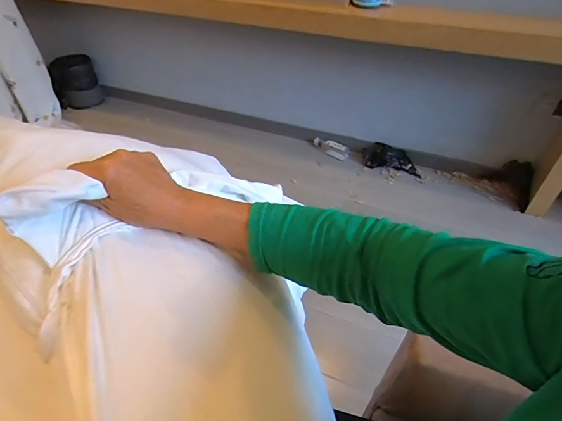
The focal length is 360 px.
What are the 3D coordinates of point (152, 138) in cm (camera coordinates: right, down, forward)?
(-74.8, -41.7, 208.8)

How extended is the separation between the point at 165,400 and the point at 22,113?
84.90 inches

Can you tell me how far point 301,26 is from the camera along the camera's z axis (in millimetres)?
1385

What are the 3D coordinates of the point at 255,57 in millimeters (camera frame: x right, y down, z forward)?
(-115, -686, 1641)

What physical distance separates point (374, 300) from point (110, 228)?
284 millimetres

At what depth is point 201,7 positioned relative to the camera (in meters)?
1.499

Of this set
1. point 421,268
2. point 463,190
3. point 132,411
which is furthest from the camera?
point 463,190

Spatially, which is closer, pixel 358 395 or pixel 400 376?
pixel 400 376

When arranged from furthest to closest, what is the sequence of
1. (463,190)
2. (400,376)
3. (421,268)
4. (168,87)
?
(168,87) → (463,190) → (400,376) → (421,268)

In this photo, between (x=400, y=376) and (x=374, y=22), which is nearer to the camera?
(x=400, y=376)

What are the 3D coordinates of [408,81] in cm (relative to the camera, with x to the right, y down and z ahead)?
(46.9, -47.3, 134.4)

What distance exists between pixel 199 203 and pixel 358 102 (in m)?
1.307

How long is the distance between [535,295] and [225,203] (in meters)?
0.297

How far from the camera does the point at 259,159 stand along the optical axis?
2000 millimetres

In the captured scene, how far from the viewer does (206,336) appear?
32.3 centimetres

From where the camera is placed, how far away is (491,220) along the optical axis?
4.945 feet

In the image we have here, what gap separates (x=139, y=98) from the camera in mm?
2264

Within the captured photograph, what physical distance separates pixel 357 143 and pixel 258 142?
1.948 feet

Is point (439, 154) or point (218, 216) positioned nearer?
point (218, 216)

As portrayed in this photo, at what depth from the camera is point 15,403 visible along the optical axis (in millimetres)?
425

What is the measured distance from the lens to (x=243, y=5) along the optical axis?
1345mm

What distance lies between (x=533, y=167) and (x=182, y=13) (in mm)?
1675

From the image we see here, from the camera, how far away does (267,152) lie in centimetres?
203.3
